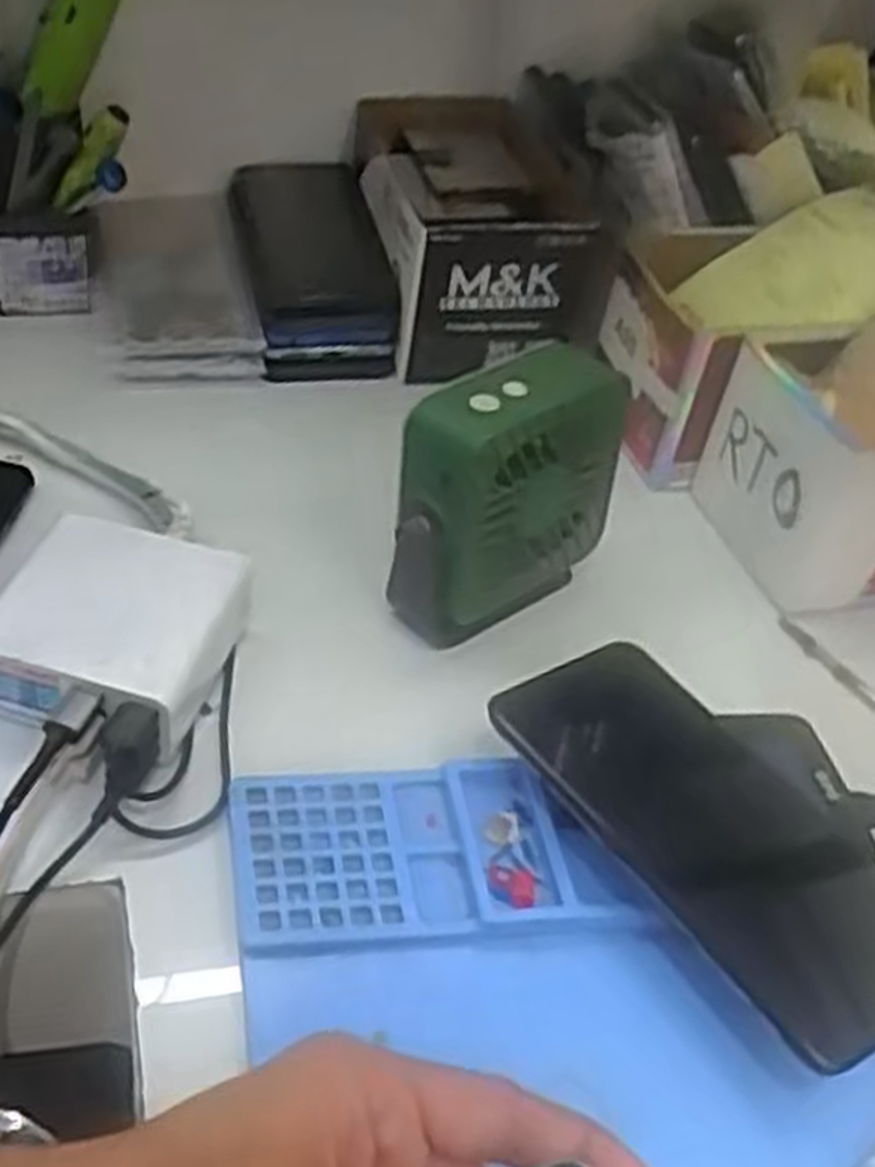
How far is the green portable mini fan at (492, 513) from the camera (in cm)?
49.3
